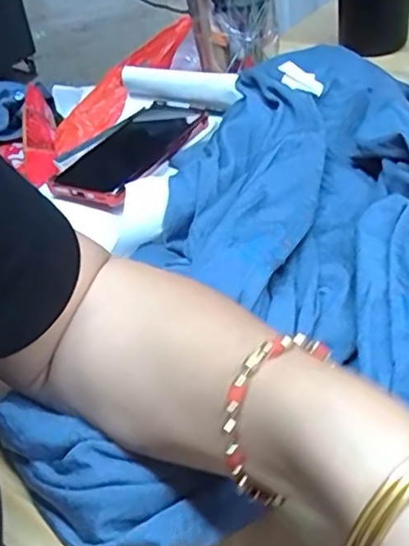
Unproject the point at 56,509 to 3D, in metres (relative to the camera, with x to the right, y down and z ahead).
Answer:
(-0.072, 0.115, 0.298)

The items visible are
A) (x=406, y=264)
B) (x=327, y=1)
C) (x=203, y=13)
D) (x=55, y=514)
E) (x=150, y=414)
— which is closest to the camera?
(x=150, y=414)

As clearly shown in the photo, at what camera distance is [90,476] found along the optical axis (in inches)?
11.09

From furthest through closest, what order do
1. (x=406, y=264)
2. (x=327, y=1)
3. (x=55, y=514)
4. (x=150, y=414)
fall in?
(x=327, y=1), (x=406, y=264), (x=55, y=514), (x=150, y=414)

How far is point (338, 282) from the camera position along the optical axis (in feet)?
1.153

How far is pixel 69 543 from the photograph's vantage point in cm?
29.3

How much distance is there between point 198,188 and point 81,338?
19.1 cm

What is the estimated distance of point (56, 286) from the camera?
293 mm

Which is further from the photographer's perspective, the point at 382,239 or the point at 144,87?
the point at 144,87

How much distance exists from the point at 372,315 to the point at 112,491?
162 millimetres

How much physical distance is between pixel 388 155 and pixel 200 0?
0.287m

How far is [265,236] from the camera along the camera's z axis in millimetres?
371

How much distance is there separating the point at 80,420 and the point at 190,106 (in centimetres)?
41.7

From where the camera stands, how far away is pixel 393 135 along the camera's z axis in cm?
41.6

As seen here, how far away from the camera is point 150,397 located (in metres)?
0.258

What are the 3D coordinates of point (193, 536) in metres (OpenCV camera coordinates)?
(-0.005, 0.118, 0.273)

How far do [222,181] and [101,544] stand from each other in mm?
271

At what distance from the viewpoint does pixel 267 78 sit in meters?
0.499

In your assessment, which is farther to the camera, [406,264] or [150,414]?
[406,264]

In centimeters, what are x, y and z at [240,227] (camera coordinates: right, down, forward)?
(2.3, -2.9, 38.2)

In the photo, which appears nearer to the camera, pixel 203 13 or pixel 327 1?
pixel 203 13

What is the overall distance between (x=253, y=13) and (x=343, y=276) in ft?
1.183

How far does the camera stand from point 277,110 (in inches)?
19.28
